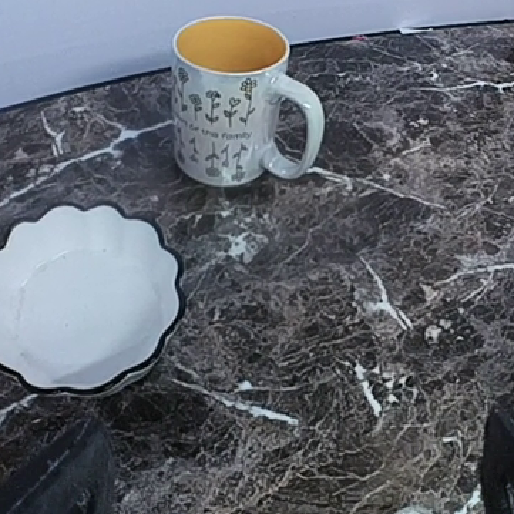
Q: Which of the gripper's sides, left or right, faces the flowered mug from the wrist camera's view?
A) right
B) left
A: B) left
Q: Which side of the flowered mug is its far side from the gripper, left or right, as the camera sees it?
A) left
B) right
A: A) left
